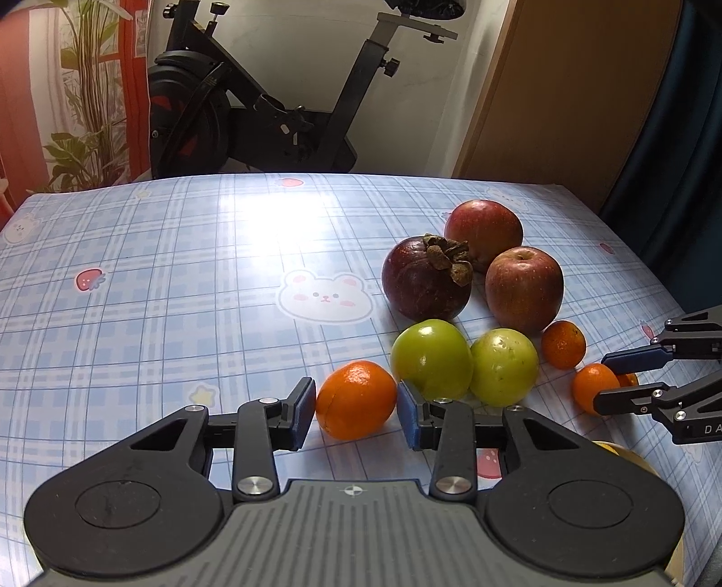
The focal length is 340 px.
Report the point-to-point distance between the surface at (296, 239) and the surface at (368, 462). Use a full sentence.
The distance from the surface at (296, 239) to the surface at (368, 462) is 18.5cm.
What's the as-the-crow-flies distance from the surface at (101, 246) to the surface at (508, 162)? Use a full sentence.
The direct distance between the surface at (101, 246) and the surface at (508, 162) works out to 62.8cm.
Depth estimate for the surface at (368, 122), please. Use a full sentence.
Relative to the camera, the surface at (368, 122) sits at a depth of 110.4cm.
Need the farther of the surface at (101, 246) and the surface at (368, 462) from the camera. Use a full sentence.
Between the surface at (101, 246) and the surface at (368, 462), the object deeper in the scene is the surface at (101, 246).
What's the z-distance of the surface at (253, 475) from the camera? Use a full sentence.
Measured from the camera, the surface at (253, 475) is 6.4cm away.
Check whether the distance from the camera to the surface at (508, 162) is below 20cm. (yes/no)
No.
